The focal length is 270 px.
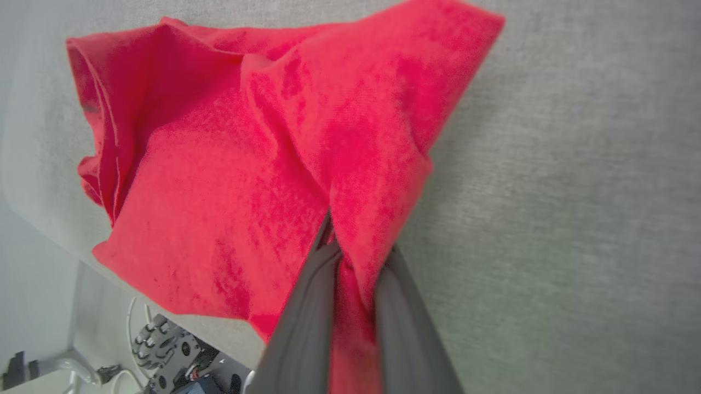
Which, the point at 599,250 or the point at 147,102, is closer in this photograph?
the point at 599,250

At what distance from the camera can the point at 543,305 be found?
10.7cm

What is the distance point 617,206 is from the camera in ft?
0.317

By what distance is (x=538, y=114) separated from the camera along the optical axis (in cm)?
10.6

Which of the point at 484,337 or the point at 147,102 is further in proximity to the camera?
the point at 147,102

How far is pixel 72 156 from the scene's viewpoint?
24.1cm

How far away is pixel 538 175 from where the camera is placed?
10.6 cm

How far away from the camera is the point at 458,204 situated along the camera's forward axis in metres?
0.117

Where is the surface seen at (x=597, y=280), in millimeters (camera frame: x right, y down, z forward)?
(97, 34, 100)

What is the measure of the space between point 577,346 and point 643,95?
0.331ft

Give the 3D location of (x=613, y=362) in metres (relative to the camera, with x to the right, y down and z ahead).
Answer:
(0.105, 0.067, 0.099)

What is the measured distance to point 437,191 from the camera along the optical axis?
0.120 metres

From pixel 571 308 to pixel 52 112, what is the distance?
45.1cm

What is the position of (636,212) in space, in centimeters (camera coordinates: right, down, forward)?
(10.7, 0.7, 9.4)

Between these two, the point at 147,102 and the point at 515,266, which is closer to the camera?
the point at 515,266

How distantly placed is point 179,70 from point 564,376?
0.250 m

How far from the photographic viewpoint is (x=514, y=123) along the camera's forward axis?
10.8cm

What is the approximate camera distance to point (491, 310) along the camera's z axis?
11.4cm

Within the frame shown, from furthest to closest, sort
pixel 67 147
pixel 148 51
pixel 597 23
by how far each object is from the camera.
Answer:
1. pixel 67 147
2. pixel 148 51
3. pixel 597 23

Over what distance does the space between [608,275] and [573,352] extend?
0.114ft

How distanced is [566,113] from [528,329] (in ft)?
0.294

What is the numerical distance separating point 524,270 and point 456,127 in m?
0.067

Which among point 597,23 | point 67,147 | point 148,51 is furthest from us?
point 67,147
